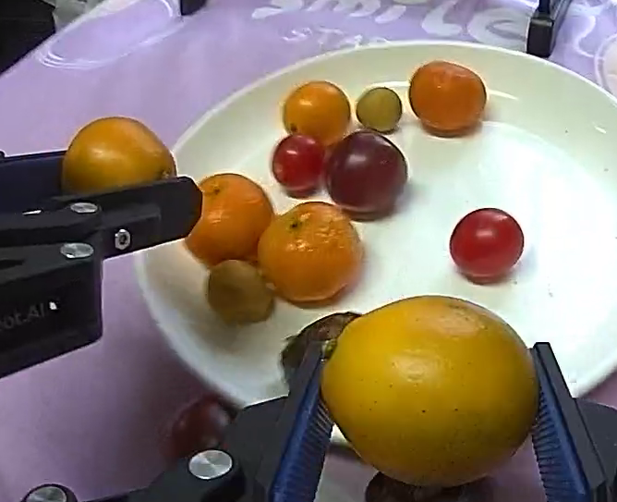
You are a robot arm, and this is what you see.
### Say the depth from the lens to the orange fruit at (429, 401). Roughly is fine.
0.09 m

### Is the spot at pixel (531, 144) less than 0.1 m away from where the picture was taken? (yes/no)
no

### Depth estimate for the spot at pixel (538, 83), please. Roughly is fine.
0.30 m

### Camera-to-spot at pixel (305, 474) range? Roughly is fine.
0.09 m

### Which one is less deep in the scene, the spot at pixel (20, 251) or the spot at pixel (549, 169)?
the spot at pixel (20, 251)

